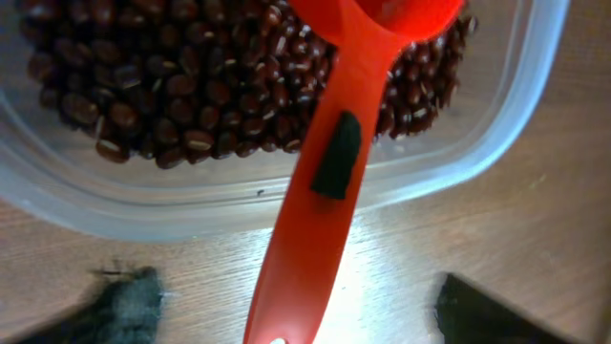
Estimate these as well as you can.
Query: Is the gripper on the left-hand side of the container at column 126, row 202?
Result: no
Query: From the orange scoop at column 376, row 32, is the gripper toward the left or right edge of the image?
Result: left
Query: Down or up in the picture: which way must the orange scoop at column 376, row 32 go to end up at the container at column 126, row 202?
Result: down
